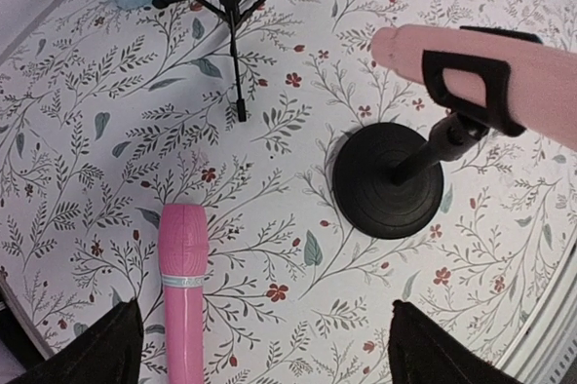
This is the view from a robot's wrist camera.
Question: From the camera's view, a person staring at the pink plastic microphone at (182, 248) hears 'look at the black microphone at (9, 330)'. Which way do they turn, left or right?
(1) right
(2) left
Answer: (2) left

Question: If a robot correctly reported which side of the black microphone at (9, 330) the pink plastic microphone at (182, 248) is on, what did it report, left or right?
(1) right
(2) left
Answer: (1) right

